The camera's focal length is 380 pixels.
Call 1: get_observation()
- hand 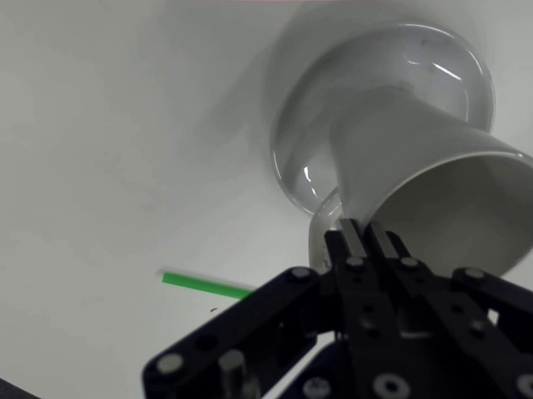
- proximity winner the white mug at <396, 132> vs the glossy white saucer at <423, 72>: The white mug.
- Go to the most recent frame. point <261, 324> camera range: 0.10 meters.
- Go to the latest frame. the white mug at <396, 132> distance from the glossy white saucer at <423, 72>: 0.09 meters.
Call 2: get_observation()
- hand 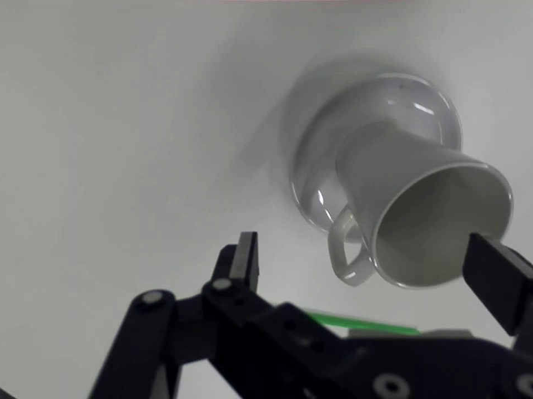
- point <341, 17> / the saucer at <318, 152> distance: 0.10 meters.
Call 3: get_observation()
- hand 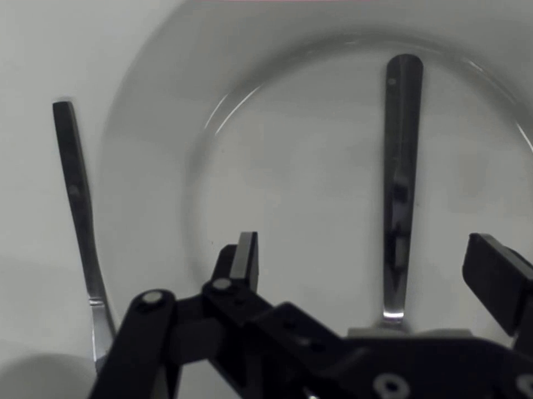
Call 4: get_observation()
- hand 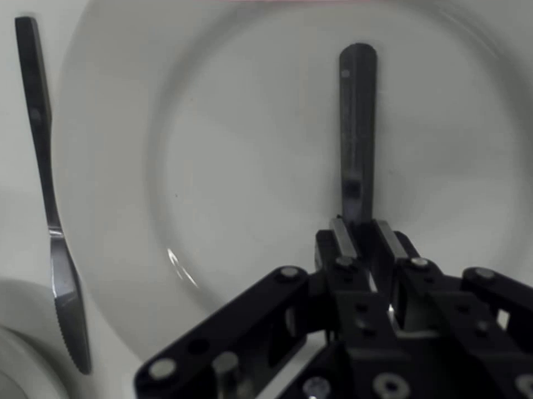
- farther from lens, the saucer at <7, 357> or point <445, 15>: The saucer at <7, 357>.
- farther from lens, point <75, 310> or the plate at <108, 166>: Point <75, 310>.
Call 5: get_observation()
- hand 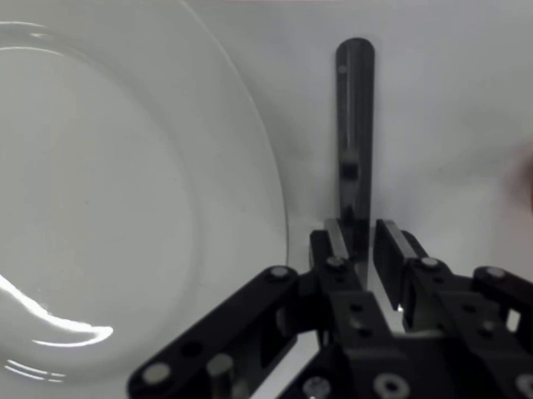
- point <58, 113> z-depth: 0.19 meters.
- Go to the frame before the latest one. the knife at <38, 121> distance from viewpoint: 0.21 meters.
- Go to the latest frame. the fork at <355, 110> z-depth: 0.16 meters.
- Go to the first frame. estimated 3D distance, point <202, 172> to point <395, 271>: 0.18 meters.
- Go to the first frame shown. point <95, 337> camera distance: 0.36 meters.
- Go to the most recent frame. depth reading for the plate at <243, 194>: 0.17 meters.
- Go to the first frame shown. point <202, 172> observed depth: 0.27 meters.
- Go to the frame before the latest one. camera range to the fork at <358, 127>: 0.16 meters.
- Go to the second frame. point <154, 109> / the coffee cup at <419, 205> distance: 0.21 meters.
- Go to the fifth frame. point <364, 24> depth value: 0.16 meters.
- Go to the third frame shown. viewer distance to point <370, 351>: 0.08 meters.
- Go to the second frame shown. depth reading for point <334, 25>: 0.26 meters.
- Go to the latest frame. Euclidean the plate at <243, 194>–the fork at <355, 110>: 0.06 meters.
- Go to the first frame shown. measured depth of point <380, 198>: 0.15 meters.
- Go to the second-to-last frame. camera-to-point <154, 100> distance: 0.19 meters.
